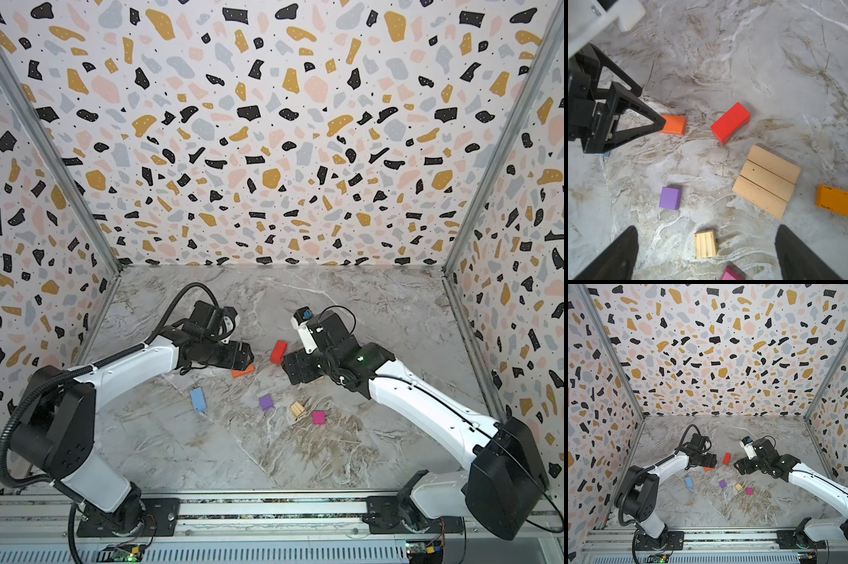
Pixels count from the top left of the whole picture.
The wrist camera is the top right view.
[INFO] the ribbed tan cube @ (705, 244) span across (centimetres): 3.1
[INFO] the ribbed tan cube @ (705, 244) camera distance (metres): 0.230
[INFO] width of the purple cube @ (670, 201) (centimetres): 3.2
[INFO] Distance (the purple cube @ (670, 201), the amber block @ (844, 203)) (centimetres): 24.2
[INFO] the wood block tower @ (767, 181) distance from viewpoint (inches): 9.3
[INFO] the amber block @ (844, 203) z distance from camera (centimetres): 21.1
